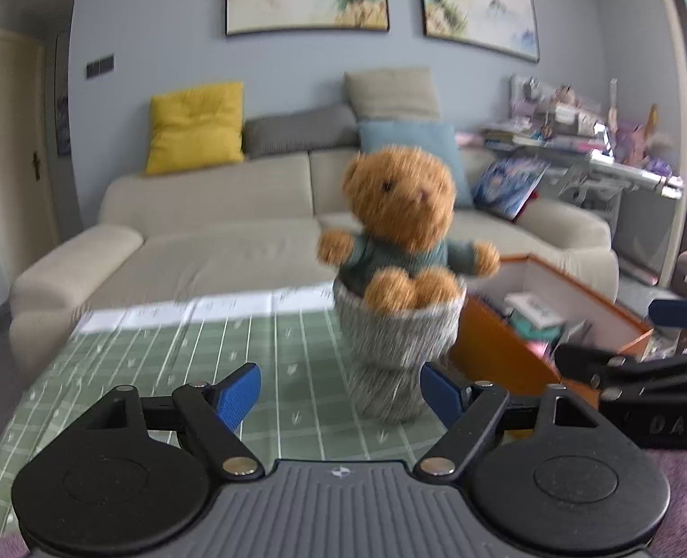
Input: The surface at (422, 6): how much farther than the surface at (430, 261), in meters? A rough figure will do. Tell me briefly.
Output: Approximately 0.9 m.
Input: From this vantage point, how far off is the surface at (103, 288), in meters? A rough figure will do. Tell me briefly.
Output: Its depth is about 0.8 m.
Input: Is it the surface at (219, 395) or the surface at (289, 103) that's farther from the camera? Tell me briefly.
Output: The surface at (289, 103) is further away.
Input: Taking depth into account, what's the distance between the surface at (403, 12) and the surface at (289, 103), in meters? A rough figure will do. Tell me briefly.
Output: I'd say 0.8 m.
Input: distance camera the surface at (376, 29)
(Unit: meters) A rough figure will do. Tell me briefly.
Output: It's about 1.3 m away.
Input: What distance separates the surface at (403, 12) from the camera, in meters? A rough figure will do. Tell me briefly.
Output: 1.3 m.
Input: Determine the distance from the surface at (376, 29) to the surface at (103, 288). (Unit: meters) A rough figure will do. Tell me briefly.
Output: Roughly 1.5 m in a straight line.
Input: how far is it the surface at (430, 261) to the surface at (219, 395)
(Unit: meters) A rough figure will do. Tell me briefly.
Output: I get 0.3 m.
